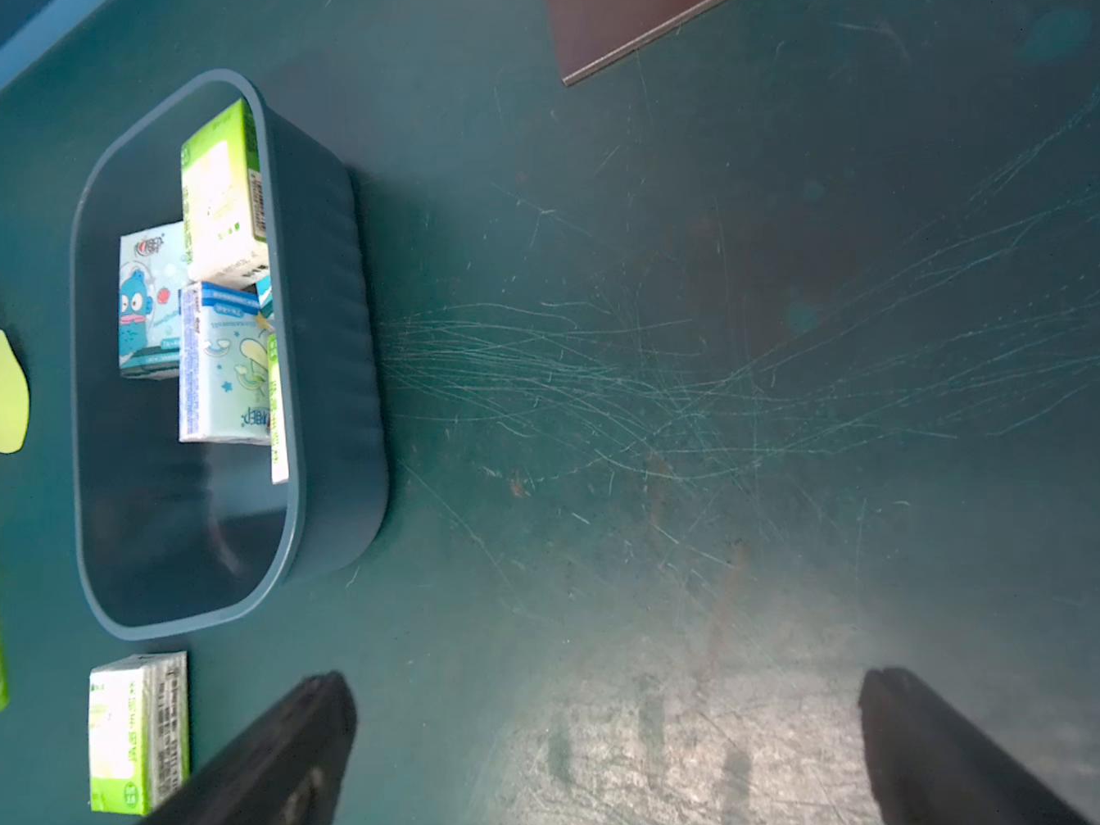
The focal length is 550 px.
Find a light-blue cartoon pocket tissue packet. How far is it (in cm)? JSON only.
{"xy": [225, 397], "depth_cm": 27.7}
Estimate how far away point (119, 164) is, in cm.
31.2
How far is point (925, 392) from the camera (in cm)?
19.5
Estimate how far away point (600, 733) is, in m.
0.230
